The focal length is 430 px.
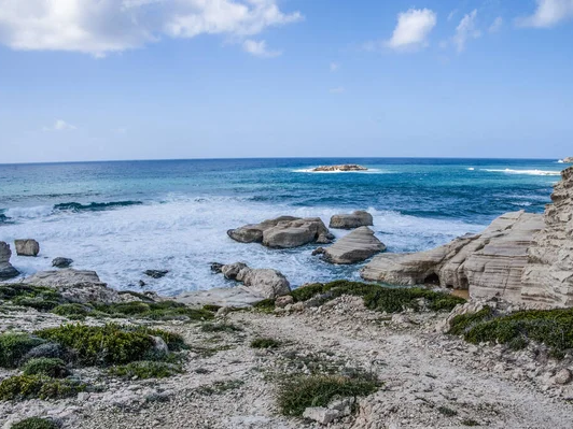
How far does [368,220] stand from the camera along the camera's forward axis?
124 ft

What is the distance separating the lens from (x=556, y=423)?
6.83 m

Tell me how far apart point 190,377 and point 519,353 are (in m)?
7.16

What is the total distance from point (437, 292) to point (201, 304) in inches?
387

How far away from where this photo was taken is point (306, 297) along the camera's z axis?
16.8 meters

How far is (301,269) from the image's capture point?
25.8 meters

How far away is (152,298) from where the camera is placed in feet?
64.6

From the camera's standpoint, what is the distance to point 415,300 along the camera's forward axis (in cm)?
1458

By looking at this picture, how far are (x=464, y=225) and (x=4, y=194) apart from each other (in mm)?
67455

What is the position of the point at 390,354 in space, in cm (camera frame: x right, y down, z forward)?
(248, 334, 1028)

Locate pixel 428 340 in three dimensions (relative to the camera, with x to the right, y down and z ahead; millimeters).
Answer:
(3695, 3288, 11236)

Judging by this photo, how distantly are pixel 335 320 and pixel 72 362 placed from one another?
7.81 metres

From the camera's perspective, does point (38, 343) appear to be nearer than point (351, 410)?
No

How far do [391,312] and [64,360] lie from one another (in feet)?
31.3

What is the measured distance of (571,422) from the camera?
6.86 m

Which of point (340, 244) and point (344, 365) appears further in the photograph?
point (340, 244)

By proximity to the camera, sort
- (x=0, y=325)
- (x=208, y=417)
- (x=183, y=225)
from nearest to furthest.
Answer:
(x=208, y=417) → (x=0, y=325) → (x=183, y=225)

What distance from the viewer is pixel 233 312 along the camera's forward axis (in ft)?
55.6

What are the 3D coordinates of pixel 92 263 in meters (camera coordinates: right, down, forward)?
(-12.06, 3.08, 26.95)

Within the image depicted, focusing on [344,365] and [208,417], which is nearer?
[208,417]

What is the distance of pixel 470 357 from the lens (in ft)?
32.2

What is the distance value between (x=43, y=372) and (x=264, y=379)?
4.20m

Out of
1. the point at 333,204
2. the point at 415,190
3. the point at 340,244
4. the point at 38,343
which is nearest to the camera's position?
the point at 38,343
